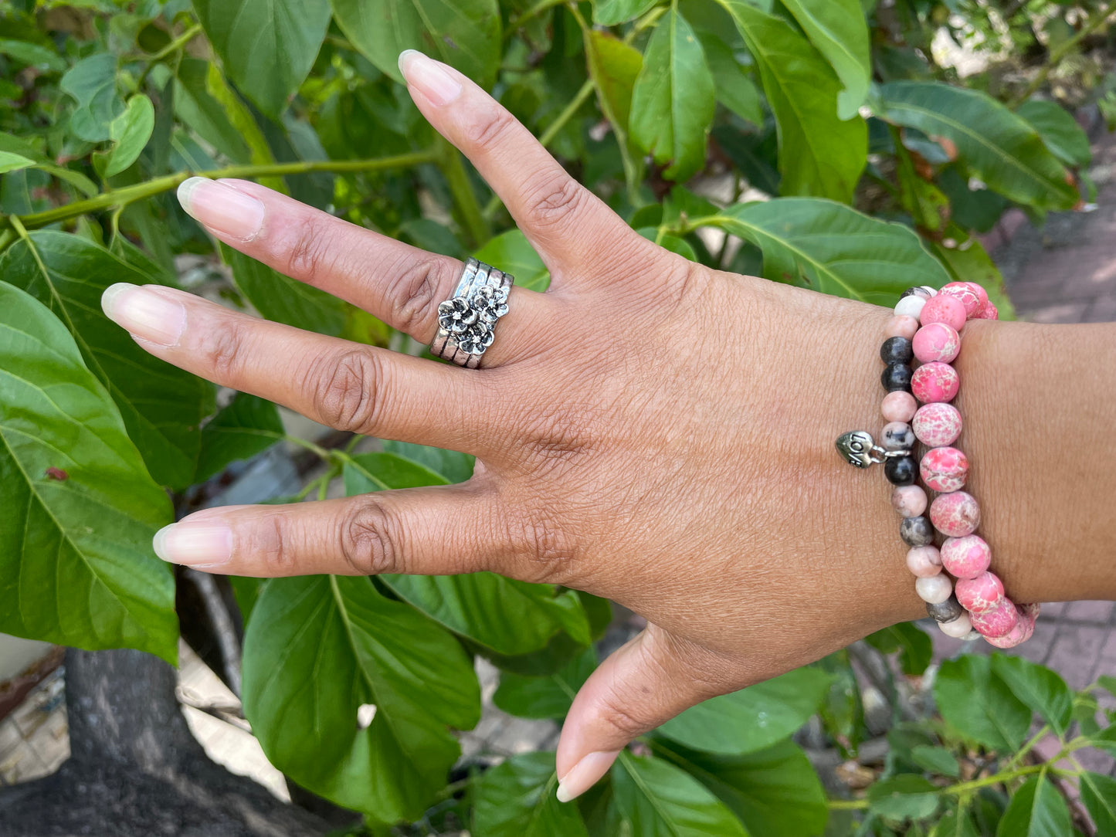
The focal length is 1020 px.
the beaded bracelet at [937, 466] camera depth - 21.0 cm
front-most of the silver ring, the green leaf at [832, 247] - the silver ring
real distance the beaded bracelet at [937, 466] to the silver ring at [471, 315] - 10.3 cm
